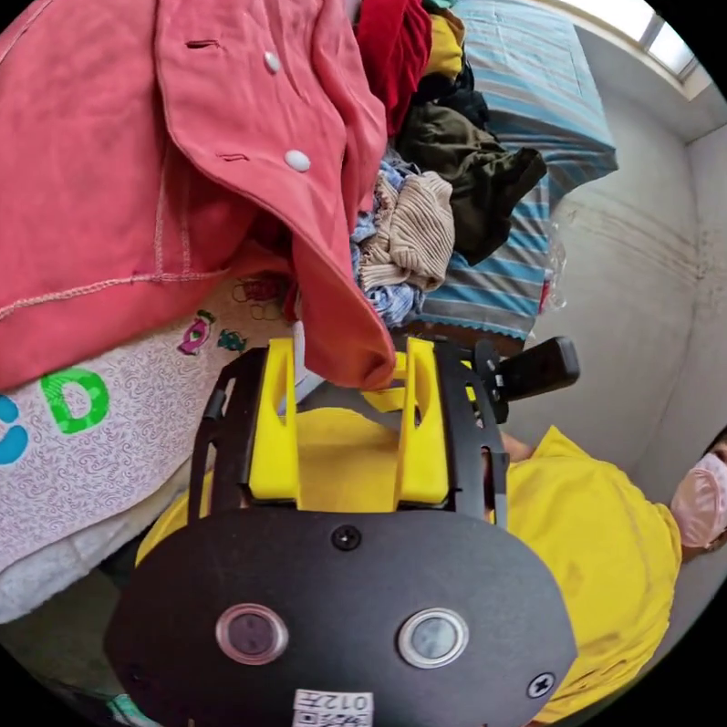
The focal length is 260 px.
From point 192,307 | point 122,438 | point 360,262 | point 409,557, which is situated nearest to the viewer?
point 409,557

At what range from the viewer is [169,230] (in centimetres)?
11.8

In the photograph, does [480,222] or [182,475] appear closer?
[182,475]

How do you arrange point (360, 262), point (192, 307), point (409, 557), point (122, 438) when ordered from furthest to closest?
point (360, 262), point (192, 307), point (122, 438), point (409, 557)

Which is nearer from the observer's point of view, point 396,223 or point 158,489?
point 158,489

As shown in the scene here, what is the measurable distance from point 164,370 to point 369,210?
0.345 metres

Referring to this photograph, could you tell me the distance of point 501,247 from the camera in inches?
34.48

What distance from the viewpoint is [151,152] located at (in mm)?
84

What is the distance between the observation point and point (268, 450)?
0.071 m

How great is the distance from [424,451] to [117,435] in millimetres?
173

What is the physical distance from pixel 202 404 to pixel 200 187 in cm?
16.8

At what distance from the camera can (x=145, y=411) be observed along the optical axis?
0.431ft

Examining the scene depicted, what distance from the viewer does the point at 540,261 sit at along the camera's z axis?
2.786ft

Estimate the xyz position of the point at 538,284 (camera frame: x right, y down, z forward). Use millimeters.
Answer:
(719, -303, 879)

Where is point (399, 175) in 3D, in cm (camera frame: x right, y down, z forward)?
(8.5, -38.4, 44.0)

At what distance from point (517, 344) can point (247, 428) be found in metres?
1.137

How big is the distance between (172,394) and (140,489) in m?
0.077

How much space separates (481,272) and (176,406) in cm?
106.3

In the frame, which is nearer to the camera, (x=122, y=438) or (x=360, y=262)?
(x=122, y=438)

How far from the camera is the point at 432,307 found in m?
1.027

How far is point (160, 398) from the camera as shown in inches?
5.68

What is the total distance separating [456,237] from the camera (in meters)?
0.781

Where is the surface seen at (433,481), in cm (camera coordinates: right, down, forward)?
(2.0, 3.3, 6.8)
